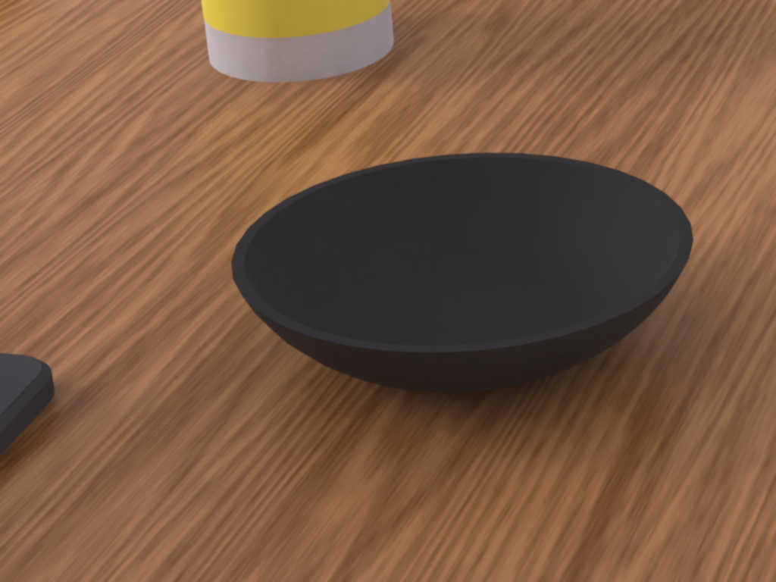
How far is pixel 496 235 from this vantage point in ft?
1.706

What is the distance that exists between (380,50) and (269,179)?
9.8 cm

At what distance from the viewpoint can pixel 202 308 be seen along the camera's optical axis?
51.7 centimetres

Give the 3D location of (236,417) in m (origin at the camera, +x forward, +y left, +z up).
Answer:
(0.467, 0.034, -0.029)

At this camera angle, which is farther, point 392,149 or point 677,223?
point 392,149

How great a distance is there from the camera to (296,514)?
0.428 m

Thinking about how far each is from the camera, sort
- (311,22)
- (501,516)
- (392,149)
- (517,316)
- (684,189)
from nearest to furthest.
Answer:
1. (501,516)
2. (517,316)
3. (684,189)
4. (392,149)
5. (311,22)

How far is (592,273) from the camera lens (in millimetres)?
501

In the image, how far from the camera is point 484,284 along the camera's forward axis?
50.8 centimetres

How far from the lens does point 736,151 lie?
57.8cm

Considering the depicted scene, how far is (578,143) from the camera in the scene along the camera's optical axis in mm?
593

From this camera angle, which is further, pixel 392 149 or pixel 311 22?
pixel 311 22

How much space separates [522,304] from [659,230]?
0.122 ft

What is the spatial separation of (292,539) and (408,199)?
130mm

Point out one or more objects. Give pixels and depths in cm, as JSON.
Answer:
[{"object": "bowl", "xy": [463, 267], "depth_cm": 51.6}]

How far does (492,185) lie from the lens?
0.524 metres

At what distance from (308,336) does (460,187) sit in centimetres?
9.5

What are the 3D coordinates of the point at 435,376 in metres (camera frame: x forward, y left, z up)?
(0.441, -0.010, -0.018)
